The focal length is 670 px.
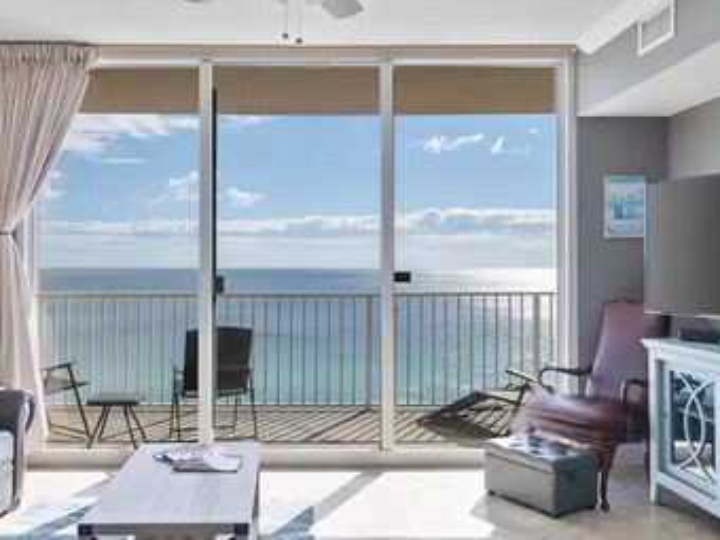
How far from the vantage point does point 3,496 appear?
3193 millimetres

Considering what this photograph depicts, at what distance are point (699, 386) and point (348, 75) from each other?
266 cm

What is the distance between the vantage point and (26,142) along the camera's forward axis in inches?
156

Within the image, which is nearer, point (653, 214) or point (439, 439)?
point (653, 214)

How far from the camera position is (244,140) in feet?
14.1

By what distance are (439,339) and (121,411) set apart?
7.76 feet

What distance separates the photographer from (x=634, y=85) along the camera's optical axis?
12.1 ft

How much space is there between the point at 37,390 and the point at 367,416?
2248 mm

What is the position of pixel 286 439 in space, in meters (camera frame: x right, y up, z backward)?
(-0.50, -1.14, -4.56)

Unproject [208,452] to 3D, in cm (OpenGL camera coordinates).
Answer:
(-67, -80, -293)

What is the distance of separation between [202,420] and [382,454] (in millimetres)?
1159

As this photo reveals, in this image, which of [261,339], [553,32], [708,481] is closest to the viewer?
[708,481]

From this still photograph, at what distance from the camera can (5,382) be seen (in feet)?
12.9

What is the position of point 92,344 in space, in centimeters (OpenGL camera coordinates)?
(-189, -52, -463)

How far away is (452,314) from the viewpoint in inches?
200

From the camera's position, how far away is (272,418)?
490cm

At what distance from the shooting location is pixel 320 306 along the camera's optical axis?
5013 millimetres

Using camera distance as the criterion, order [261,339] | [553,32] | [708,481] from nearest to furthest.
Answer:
[708,481] → [553,32] → [261,339]

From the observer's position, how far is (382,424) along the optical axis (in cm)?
435

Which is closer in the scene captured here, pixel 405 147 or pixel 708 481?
pixel 708 481

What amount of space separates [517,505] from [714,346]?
1.26 metres

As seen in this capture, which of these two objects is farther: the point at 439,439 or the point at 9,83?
the point at 439,439

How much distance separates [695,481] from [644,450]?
0.77 meters
